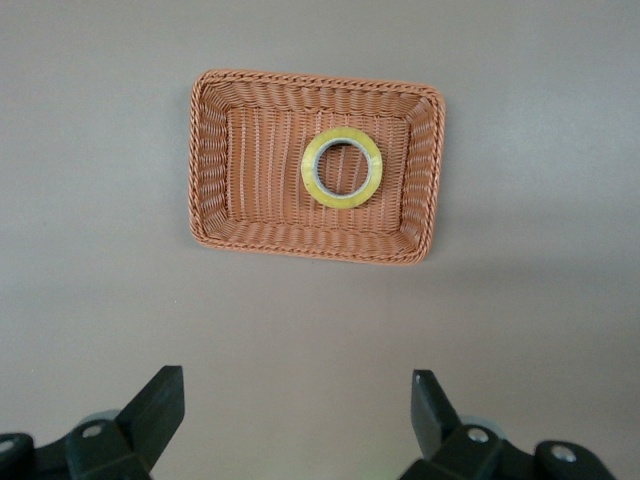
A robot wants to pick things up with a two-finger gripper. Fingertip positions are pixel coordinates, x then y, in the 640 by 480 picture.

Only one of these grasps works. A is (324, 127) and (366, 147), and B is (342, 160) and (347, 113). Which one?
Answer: B

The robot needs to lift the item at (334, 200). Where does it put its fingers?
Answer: [[296, 171], [326, 169]]

